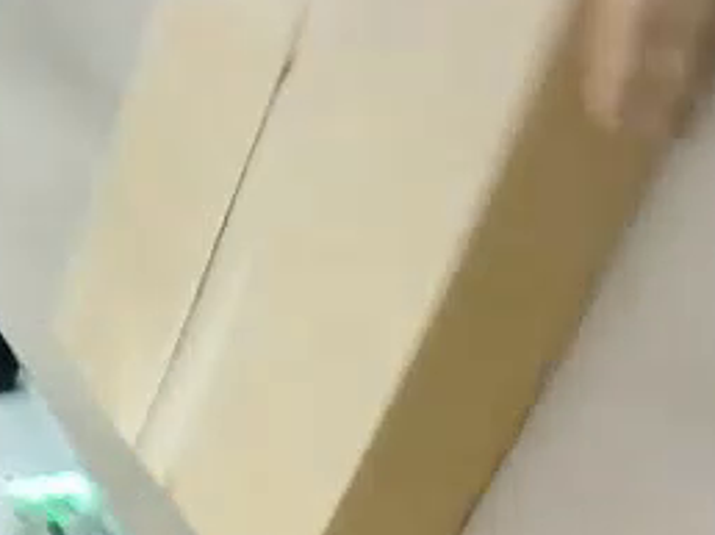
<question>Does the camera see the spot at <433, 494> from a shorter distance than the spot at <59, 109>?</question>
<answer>Yep.</answer>
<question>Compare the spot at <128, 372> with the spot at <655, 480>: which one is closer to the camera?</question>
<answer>The spot at <655, 480>.</answer>
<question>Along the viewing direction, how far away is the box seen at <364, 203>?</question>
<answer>0.395 m.</answer>
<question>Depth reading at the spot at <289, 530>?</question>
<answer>0.412 m.</answer>
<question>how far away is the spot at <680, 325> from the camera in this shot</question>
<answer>0.401 m.</answer>
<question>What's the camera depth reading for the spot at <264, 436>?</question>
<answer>0.428 m.</answer>
